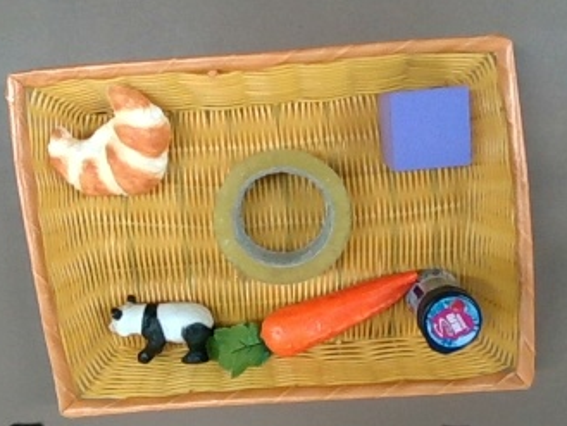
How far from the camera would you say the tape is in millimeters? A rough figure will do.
approximately 549 millimetres
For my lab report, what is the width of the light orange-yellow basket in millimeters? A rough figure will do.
approximately 279 millimetres
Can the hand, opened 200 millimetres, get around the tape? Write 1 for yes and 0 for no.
1
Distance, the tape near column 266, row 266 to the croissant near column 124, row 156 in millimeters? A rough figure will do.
approximately 145 millimetres
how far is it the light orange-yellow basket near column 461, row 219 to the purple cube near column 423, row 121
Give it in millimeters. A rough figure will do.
approximately 114 millimetres
